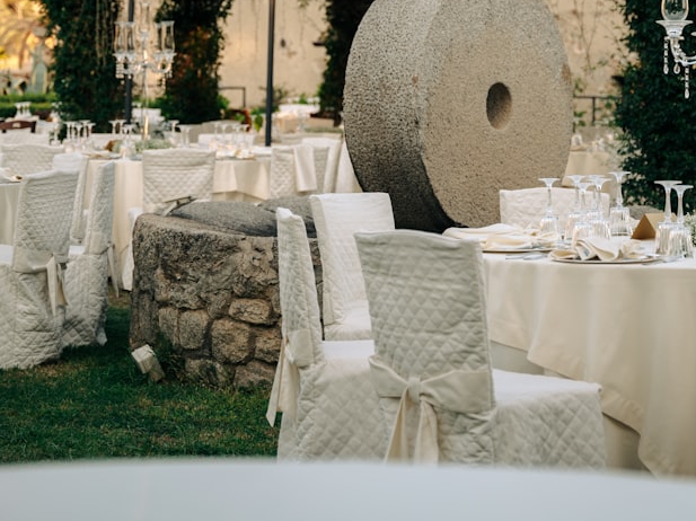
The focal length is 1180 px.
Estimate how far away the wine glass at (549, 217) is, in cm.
442.2
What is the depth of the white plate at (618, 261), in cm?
386.5
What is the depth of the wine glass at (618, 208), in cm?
437.9
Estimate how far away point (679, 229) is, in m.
3.980
